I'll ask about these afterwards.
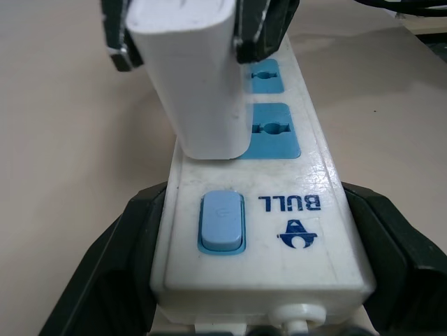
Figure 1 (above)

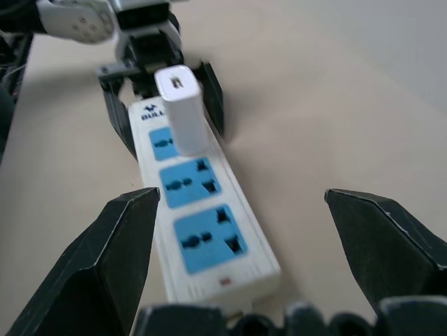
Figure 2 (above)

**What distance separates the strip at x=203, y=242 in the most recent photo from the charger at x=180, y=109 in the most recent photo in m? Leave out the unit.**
0.080

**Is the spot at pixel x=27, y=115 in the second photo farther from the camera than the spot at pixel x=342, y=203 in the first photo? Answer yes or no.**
yes

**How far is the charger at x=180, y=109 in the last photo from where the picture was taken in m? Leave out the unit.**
0.168

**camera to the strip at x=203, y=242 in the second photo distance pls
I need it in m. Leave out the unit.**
0.157

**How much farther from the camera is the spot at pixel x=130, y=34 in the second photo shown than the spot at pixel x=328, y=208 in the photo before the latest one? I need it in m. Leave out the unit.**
0.157

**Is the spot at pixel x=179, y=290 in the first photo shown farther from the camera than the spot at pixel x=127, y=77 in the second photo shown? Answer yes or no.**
no

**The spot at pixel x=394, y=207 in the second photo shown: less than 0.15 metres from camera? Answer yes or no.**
yes

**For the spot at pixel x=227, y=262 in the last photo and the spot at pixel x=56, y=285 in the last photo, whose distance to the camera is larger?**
spot at pixel x=227, y=262 in the last photo

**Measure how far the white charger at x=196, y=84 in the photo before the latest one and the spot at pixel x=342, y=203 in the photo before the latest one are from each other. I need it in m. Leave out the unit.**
0.054

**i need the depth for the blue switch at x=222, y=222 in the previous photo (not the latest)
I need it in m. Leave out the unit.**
0.075

